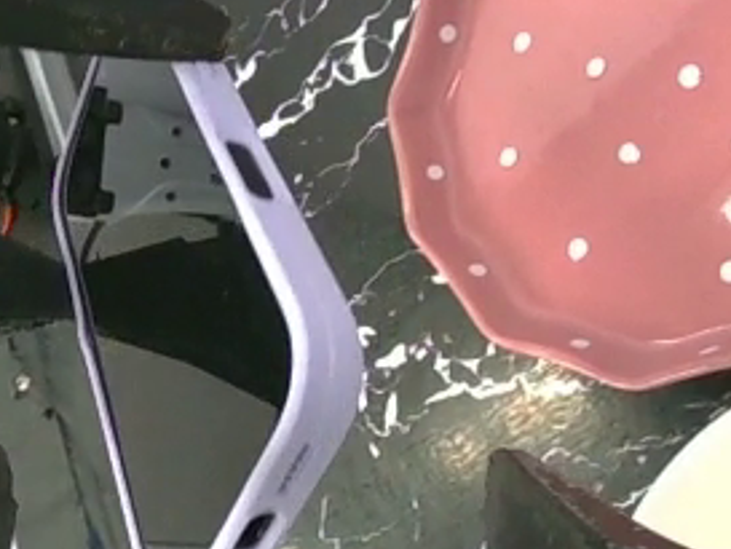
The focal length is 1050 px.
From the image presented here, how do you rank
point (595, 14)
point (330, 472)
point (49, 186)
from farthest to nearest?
point (49, 186), point (330, 472), point (595, 14)

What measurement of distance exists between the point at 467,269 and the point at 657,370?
3.03 inches

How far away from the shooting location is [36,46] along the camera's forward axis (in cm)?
19.2

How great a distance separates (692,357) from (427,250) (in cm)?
9.8

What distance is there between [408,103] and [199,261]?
0.207 m

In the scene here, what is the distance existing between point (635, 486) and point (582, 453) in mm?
20

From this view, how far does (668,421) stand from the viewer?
1.098 feet

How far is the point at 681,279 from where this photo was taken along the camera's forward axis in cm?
32.9

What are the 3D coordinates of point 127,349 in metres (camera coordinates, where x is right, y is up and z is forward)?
(-0.051, -0.016, 0.221)

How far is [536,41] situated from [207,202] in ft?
0.688

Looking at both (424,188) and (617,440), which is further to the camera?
(424,188)

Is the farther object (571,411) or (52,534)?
(52,534)

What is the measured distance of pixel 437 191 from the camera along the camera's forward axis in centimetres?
38.2

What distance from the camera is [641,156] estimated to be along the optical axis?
34.4 cm

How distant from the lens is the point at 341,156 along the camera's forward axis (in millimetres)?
433

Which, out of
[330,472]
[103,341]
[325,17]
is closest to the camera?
[103,341]

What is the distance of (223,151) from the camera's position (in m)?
0.189

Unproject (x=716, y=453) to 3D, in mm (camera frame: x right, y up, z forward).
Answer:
(81, -42, 252)

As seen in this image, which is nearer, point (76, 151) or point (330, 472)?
point (76, 151)

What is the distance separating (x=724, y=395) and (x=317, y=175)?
0.618 ft

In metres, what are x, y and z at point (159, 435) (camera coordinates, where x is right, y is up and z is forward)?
(-0.040, -0.031, 0.200)

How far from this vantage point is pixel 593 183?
353mm

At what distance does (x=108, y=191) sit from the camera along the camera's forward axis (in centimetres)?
24.7
